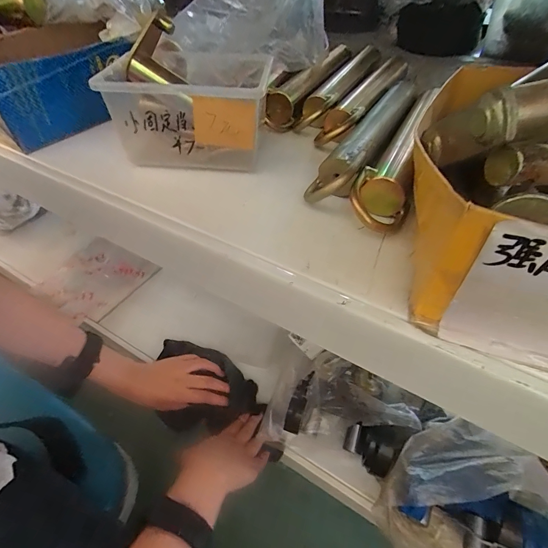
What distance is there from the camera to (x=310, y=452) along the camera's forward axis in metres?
0.45

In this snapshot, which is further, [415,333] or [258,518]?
[258,518]

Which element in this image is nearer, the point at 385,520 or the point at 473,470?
the point at 473,470

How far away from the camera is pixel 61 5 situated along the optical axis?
1.180 feet

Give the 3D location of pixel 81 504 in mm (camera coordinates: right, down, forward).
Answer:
(-216, 258, 373)

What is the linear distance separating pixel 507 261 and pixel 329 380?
35.7 cm

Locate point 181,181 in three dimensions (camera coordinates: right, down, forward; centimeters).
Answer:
(-8.3, -8.2, 29.7)

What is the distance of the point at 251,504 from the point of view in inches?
29.37

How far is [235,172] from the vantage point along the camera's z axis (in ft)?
0.96

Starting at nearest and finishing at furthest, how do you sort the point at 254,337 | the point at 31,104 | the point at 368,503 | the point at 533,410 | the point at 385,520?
the point at 533,410 < the point at 31,104 < the point at 385,520 < the point at 368,503 < the point at 254,337

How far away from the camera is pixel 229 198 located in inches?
11.86

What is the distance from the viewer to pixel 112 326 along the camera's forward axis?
2.157 ft

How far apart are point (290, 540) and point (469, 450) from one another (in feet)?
1.76

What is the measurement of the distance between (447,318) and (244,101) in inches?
7.61

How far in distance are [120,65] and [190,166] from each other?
9.3cm

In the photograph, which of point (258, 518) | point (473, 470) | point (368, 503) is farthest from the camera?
point (258, 518)

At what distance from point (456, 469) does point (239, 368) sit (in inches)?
12.33

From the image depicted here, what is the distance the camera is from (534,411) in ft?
0.53

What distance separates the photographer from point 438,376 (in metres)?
0.18

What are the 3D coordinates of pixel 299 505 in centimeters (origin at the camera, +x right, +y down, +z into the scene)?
(5.6, 51.2, 74.6)

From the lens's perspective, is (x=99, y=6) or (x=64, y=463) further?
(x=64, y=463)

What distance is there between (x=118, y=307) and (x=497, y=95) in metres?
0.67

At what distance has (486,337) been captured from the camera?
0.17 meters
